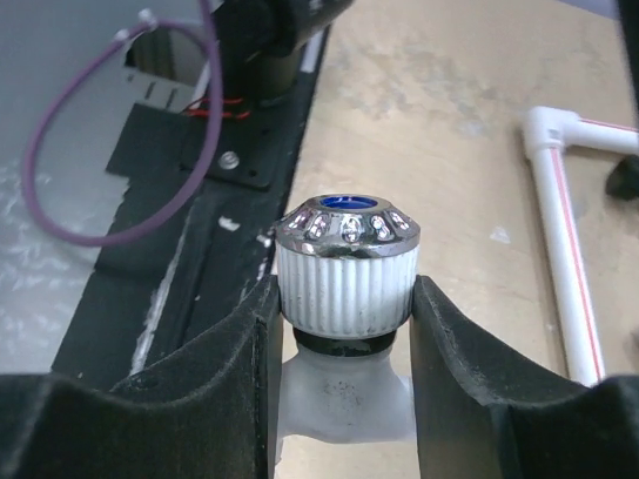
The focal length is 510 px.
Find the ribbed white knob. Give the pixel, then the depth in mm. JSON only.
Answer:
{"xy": [349, 285], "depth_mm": 122}

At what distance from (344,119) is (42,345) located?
0.925 feet

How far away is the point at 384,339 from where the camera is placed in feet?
0.438

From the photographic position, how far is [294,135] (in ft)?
1.382

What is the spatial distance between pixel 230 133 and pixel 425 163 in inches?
6.53

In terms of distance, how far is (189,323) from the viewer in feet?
1.123

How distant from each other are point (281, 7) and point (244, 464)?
28.2 cm

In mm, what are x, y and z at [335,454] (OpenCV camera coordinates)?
(11, 138, 328)

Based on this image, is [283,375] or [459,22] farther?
[459,22]

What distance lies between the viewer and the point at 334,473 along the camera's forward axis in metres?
0.324

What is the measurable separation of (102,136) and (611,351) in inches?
16.82

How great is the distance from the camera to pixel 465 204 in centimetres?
42.8

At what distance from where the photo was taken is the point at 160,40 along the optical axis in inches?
16.90

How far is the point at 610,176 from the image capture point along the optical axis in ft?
1.523

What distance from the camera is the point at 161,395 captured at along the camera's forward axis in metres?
0.067

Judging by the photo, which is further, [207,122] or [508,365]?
[207,122]

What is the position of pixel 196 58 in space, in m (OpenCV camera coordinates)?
(-0.102, -0.152, 0.431)

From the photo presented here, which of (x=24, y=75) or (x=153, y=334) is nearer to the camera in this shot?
(x=153, y=334)
